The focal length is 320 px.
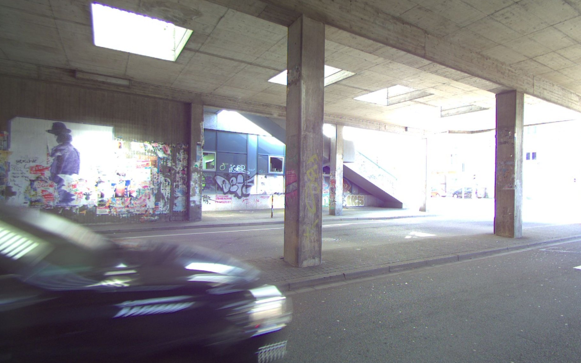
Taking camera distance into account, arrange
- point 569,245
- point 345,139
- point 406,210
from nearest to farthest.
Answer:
point 569,245, point 345,139, point 406,210

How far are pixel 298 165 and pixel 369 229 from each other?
5.97 meters

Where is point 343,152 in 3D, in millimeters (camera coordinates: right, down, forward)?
(2873, -1514, 16930)

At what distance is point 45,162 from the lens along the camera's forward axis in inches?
405

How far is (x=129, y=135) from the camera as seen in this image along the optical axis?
11451mm

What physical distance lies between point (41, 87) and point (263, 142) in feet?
32.9

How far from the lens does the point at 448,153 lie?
52.6 m

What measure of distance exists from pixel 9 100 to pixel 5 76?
0.69 meters

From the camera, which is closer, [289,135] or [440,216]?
[289,135]

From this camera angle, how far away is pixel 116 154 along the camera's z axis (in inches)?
443

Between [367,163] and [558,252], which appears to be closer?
[558,252]

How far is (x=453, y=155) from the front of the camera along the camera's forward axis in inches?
2058

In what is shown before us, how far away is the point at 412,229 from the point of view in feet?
34.4

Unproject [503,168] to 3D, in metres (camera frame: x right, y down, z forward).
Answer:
(6.15, -0.35, 8.95)

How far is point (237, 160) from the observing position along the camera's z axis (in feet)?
56.2

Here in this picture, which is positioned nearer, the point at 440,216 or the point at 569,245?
the point at 569,245

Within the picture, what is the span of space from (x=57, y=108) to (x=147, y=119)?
8.66 ft

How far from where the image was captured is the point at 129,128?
1147 cm

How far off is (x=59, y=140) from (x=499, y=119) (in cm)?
1368

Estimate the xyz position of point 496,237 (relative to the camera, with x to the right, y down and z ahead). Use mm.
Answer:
(5477, 1425, 8212)

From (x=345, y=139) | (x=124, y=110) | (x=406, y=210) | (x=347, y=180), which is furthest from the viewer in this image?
(x=347, y=180)

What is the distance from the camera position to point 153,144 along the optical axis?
11.9m

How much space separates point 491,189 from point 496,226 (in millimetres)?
1084
